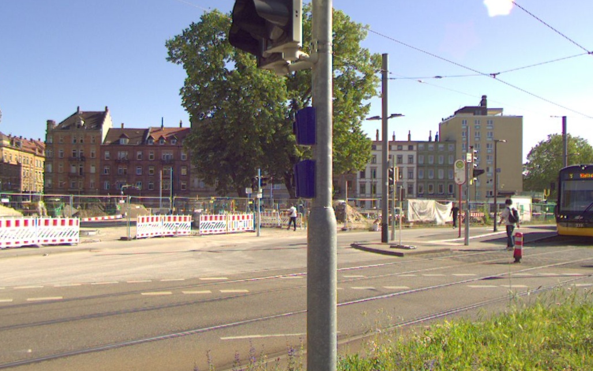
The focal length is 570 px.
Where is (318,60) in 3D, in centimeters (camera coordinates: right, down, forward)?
(11, -63, 301)

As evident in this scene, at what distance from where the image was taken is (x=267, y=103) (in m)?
50.0

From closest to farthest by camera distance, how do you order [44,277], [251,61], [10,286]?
[251,61] < [10,286] < [44,277]

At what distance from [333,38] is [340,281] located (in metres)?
8.17

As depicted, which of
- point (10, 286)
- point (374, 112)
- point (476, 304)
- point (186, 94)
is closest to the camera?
point (476, 304)

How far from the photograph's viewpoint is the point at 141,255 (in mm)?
15718

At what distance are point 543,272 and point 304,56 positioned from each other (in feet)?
38.7

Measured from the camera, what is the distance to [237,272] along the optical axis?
11811mm

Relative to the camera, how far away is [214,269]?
12.5 meters

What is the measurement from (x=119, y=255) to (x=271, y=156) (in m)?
37.4

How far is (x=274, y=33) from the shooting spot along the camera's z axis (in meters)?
2.85

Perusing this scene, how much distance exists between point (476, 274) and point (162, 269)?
6.68m

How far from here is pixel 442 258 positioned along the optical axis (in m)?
16.0

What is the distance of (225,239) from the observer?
23.9m

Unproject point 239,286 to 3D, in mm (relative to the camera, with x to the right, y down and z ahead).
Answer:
(-1019, 1722, 10010)

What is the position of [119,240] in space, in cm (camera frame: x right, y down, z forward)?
(-732, 218, 2284)

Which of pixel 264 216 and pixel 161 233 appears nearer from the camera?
pixel 161 233

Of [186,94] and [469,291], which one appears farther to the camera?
[186,94]

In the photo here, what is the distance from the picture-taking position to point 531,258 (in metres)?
16.2

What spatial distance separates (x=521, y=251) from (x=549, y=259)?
2.75 meters

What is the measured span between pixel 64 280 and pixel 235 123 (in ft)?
130

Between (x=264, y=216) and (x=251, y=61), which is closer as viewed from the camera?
(x=251, y=61)

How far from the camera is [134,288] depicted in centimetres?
939
